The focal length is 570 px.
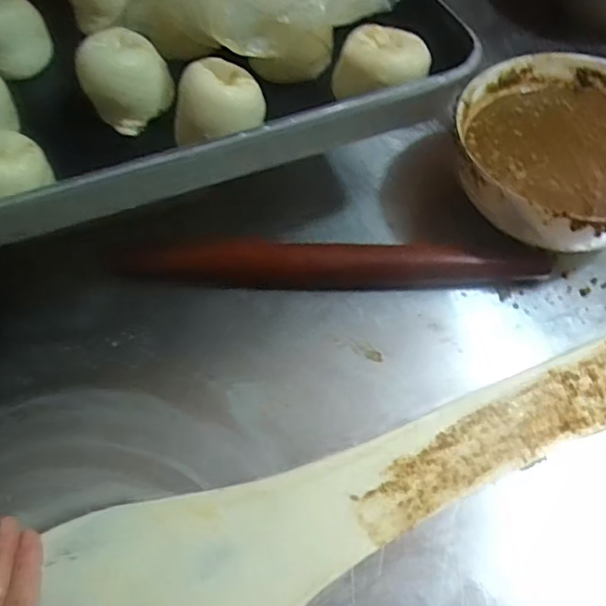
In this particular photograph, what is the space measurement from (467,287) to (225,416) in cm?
21.6

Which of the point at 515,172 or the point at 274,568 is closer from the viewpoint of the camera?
the point at 274,568

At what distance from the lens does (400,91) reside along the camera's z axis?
0.353 m

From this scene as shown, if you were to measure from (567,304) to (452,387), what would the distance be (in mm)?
121

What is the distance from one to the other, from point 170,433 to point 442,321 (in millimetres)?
219

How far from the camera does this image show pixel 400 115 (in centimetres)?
38.2

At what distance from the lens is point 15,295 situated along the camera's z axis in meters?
0.446

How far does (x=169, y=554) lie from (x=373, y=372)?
0.183 m

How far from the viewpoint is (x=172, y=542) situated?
1.152ft

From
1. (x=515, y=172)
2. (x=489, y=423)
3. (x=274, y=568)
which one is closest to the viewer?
(x=274, y=568)

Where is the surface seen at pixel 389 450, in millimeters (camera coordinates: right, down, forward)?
(58, 100, 386)

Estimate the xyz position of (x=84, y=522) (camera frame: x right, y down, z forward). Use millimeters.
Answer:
(-141, 142, 370)

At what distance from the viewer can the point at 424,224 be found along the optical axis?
1.565ft

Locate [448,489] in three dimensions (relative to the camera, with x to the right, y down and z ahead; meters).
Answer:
(0.094, 0.121, 0.371)

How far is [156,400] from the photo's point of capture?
1.359 feet

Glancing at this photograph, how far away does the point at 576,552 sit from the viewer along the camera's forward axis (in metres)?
0.350

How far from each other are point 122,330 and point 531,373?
311 mm

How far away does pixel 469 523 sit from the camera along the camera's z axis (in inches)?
14.18

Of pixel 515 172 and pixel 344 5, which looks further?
pixel 515 172

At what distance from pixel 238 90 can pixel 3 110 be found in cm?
16.8

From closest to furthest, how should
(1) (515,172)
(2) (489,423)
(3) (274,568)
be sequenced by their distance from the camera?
(3) (274,568), (2) (489,423), (1) (515,172)

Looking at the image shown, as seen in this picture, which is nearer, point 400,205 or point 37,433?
point 37,433

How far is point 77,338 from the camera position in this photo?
44.5cm
